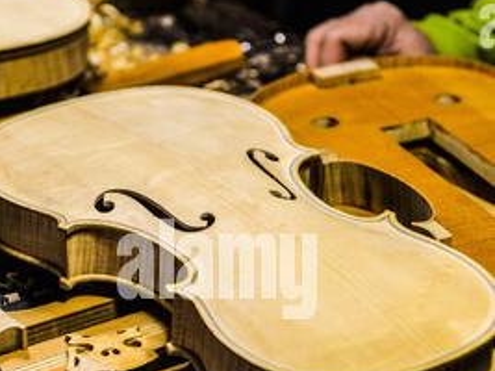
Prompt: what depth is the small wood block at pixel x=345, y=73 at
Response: 1.35m

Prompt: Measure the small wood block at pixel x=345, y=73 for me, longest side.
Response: 0.06m

